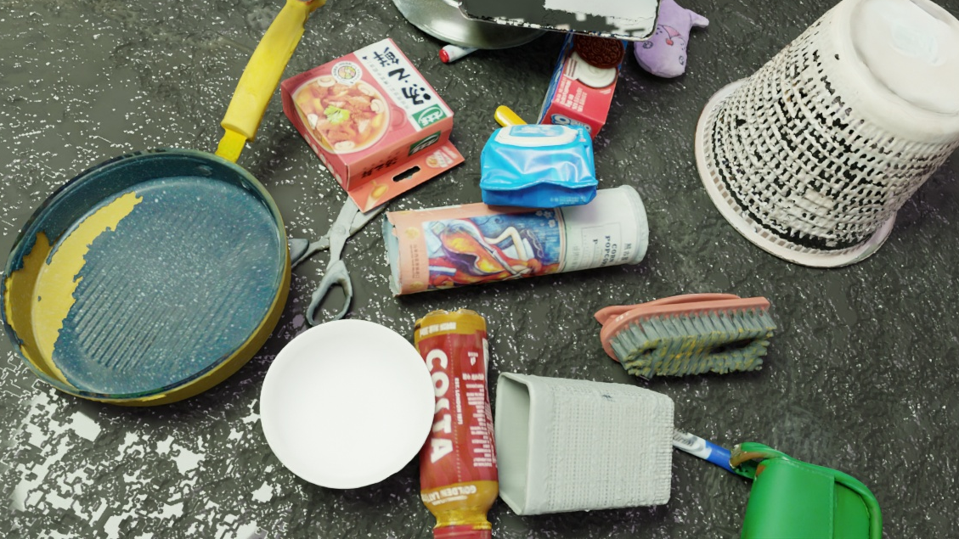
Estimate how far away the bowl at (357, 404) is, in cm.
56.5
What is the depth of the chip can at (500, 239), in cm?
65.5
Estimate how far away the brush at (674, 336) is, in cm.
66.3
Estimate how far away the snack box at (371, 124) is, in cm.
68.4
